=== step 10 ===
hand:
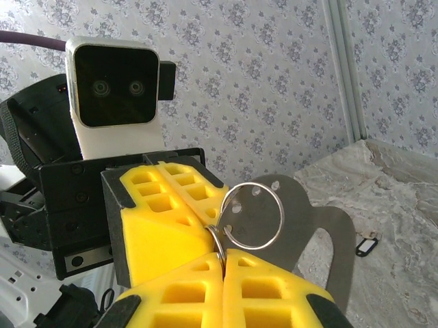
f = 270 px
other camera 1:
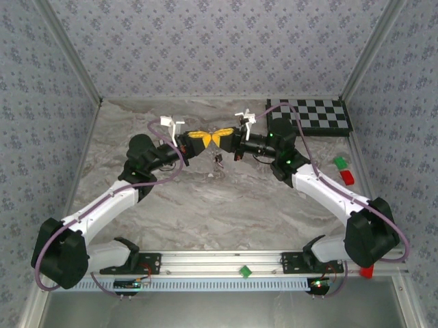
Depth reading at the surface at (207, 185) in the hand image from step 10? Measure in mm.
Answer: 127 mm
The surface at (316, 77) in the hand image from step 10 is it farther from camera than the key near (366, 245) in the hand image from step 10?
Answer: yes
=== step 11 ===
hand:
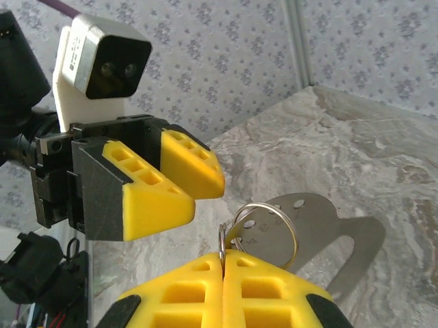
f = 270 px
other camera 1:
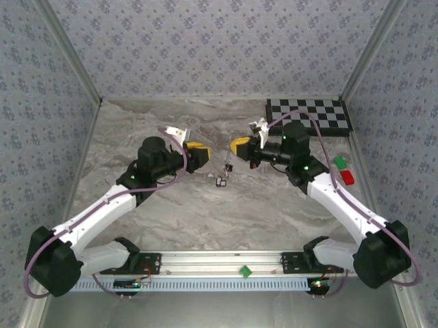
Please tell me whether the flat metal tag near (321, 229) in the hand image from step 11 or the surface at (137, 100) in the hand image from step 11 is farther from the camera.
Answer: the surface at (137, 100) in the hand image from step 11
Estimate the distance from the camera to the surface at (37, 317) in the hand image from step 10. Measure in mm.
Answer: 366 mm
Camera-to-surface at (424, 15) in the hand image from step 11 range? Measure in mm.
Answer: 466 mm
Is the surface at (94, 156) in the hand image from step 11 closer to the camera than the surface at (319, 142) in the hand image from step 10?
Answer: yes
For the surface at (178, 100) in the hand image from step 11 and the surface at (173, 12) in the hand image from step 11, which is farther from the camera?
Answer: the surface at (178, 100) in the hand image from step 11
